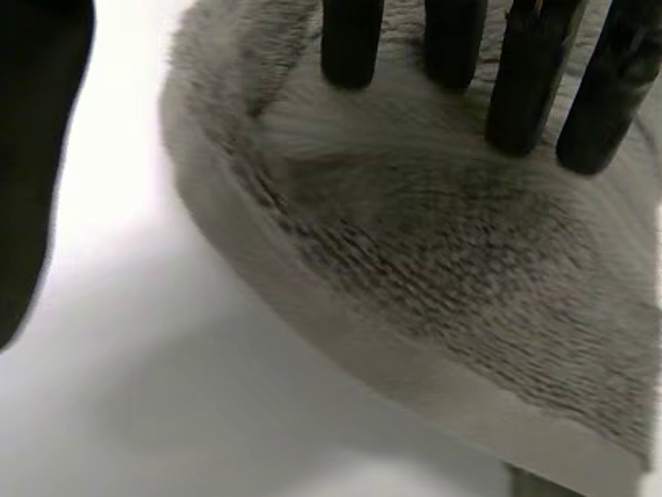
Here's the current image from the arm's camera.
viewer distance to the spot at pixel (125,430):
0.19m
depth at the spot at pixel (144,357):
0.20m
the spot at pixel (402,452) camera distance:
0.22m
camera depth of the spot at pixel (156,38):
0.24m
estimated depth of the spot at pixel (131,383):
0.20m
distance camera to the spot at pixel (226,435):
0.20m
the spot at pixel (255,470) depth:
0.20m
